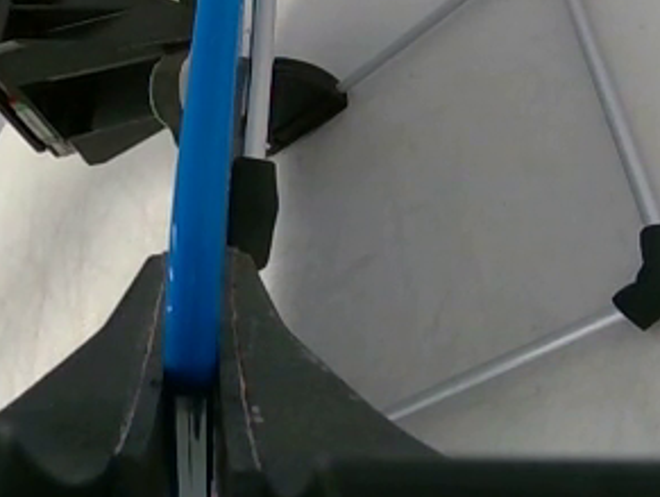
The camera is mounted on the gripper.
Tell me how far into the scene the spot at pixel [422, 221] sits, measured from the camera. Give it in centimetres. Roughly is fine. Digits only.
30

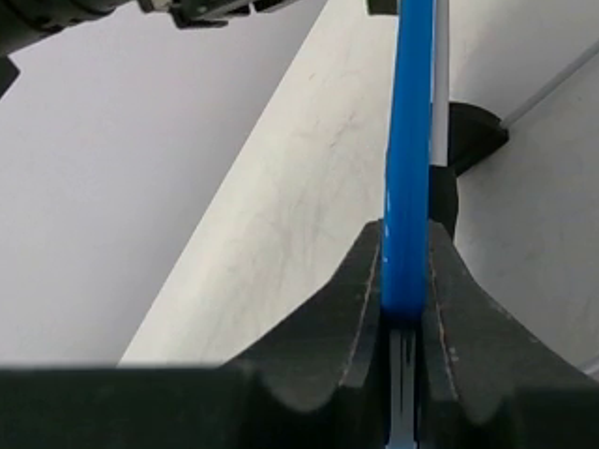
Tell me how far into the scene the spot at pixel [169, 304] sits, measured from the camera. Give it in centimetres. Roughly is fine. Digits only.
81

